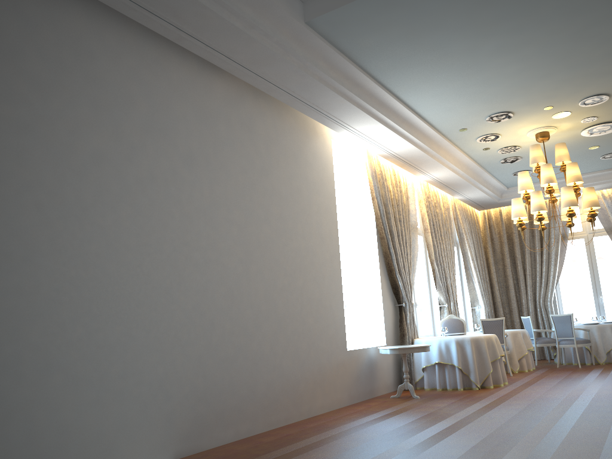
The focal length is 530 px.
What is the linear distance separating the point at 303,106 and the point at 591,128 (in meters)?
5.56

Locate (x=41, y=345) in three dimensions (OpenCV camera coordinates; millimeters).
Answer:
(-1989, 874, 3985)

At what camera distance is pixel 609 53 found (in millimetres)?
6757

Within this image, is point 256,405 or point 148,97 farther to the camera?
point 256,405

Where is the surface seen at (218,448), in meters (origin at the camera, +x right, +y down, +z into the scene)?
(-0.87, 2.17, 5.25)

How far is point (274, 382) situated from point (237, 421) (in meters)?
0.76

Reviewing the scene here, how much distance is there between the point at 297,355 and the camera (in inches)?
266

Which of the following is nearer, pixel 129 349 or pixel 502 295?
pixel 129 349

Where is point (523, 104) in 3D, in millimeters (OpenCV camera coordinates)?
(3370, -1933, 8222)

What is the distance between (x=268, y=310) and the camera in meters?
6.38

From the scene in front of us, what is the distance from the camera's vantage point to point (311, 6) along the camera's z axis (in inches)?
222

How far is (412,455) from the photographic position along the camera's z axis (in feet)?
14.7

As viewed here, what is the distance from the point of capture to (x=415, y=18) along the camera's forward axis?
572 cm

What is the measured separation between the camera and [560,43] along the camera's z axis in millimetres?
6427

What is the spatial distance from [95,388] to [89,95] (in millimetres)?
2511

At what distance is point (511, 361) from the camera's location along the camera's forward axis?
1070 centimetres

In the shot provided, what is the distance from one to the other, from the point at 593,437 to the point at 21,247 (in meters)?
5.05

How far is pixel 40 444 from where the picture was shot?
3.87 metres

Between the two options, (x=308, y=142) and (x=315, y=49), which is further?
(x=308, y=142)

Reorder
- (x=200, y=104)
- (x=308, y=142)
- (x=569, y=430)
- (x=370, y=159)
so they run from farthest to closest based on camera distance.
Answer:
1. (x=370, y=159)
2. (x=308, y=142)
3. (x=200, y=104)
4. (x=569, y=430)

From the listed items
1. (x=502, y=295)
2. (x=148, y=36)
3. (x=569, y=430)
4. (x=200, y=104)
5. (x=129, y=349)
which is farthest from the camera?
(x=502, y=295)

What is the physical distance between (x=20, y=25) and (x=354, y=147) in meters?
5.78

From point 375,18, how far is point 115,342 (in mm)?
4151
